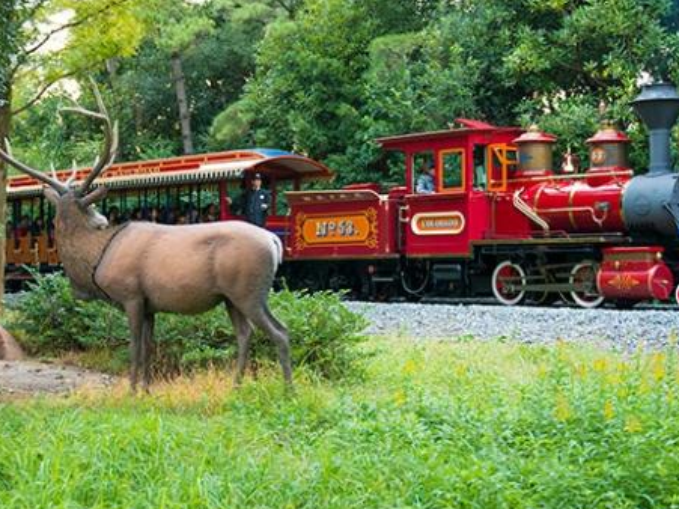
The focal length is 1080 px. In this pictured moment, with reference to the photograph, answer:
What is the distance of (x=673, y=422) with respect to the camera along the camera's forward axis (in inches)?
200

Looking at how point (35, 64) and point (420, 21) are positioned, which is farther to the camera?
point (420, 21)

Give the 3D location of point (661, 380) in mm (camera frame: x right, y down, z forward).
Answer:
(1923, 753, 6628)

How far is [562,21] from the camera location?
19.8 m

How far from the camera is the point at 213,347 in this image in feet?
27.0

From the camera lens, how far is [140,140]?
2987 cm

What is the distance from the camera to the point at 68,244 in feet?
22.1

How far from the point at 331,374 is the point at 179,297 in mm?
1554

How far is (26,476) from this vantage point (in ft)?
13.8

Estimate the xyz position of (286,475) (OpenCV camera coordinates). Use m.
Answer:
(-0.22, 0.92, 4.51)

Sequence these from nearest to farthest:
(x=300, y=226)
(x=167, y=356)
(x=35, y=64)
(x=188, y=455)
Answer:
(x=188, y=455) < (x=167, y=356) < (x=35, y=64) < (x=300, y=226)

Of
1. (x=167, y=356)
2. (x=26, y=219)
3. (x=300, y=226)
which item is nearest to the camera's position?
(x=167, y=356)

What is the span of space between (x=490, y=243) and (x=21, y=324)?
730cm

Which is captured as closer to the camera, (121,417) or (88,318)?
(121,417)

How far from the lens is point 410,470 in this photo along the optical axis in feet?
14.9

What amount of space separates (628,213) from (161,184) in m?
8.17

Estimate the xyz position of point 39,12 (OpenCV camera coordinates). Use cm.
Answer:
(-375, -303, 1324)

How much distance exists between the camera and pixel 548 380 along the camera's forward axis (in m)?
6.91

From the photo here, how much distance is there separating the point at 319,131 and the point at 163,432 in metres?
19.3

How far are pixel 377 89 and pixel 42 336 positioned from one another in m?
13.7

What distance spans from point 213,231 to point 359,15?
736 inches

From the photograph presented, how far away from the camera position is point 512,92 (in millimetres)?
21325

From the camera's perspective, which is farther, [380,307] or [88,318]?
[380,307]
